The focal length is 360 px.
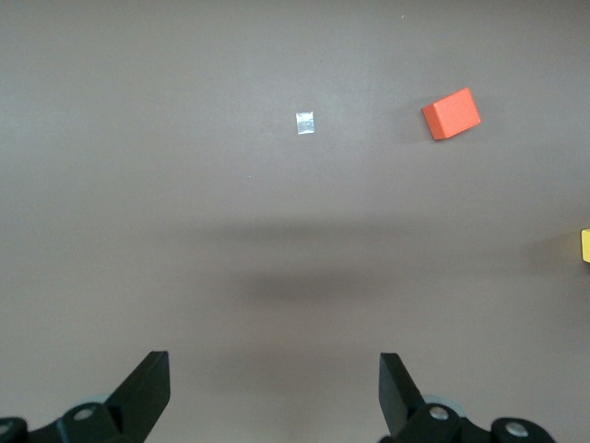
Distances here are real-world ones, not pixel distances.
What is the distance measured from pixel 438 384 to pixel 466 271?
0.642 feet

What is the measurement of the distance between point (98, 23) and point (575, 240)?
2.520ft

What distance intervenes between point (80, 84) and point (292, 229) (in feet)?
1.23

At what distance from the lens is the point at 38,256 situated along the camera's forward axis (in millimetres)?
565

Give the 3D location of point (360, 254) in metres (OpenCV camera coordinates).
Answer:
(0.097, 0.044, 0.549)

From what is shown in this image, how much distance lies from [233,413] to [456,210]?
1.617 feet

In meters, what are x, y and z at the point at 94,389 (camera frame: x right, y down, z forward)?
(-0.348, 0.279, 0.605)

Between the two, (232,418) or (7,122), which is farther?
(232,418)

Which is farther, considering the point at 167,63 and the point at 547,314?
the point at 547,314

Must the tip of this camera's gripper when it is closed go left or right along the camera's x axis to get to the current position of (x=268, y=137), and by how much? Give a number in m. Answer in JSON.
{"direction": "left", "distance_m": 0.032}

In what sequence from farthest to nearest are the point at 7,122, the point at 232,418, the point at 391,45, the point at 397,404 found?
the point at 232,418 → the point at 7,122 → the point at 391,45 → the point at 397,404

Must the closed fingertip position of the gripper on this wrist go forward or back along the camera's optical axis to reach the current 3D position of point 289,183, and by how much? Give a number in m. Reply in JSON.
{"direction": "forward", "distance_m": 0.369}

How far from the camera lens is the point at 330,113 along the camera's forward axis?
1.685 feet

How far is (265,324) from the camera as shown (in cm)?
57.5

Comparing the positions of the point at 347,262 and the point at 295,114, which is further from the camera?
the point at 347,262

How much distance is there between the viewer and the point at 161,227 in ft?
1.81

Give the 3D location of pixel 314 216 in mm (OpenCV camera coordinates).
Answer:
(26, -14, 541)

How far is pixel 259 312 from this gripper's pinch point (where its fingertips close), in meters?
0.42

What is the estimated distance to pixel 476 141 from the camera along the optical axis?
0.52 meters

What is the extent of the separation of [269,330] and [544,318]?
1.431 feet

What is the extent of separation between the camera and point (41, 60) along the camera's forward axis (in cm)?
51.1

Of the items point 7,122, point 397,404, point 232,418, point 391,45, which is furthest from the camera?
point 232,418

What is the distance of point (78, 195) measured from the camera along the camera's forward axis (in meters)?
0.55

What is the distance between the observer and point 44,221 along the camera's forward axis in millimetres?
554

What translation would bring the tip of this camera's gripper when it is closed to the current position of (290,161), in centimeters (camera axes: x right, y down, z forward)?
(0.0, -15.6, 36.3)

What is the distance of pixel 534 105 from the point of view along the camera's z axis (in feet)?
1.65

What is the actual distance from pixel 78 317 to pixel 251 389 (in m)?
0.31
